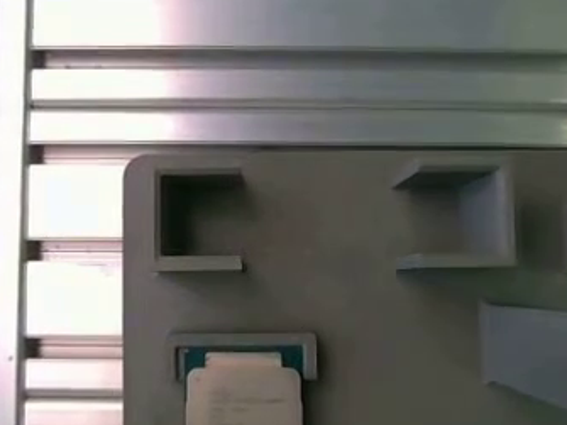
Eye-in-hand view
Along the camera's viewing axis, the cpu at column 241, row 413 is 24.6 cm out.
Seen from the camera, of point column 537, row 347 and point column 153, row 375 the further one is point column 153, row 375.
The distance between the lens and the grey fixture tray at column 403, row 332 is 26.9 cm.
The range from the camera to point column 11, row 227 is 26.9 cm.
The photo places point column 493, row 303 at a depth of 26.9 cm.
